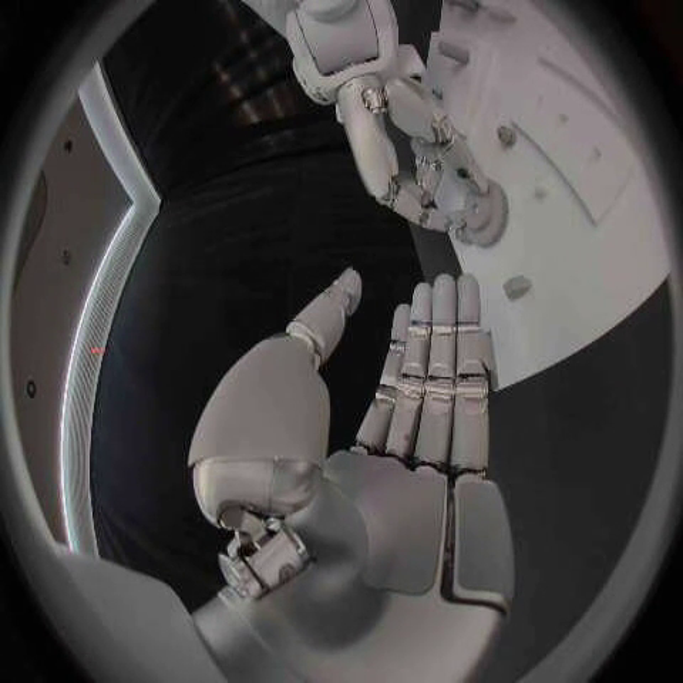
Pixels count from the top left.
Along the viewing direction, how far away is the point at x=480, y=212? I need it in centimeters. Digits only.
15.3
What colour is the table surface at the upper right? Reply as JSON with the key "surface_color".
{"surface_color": "white"}
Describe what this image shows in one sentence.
A fisheye wrist view shows an open grey robot hand in the foreground and a second robot hand gripping a round grey object over a table with a few small parts on it.
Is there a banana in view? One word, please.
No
From where the camera stands, is the spot at x=283, y=258 or the spot at x=279, y=178 closer?
spot at x=283, y=258
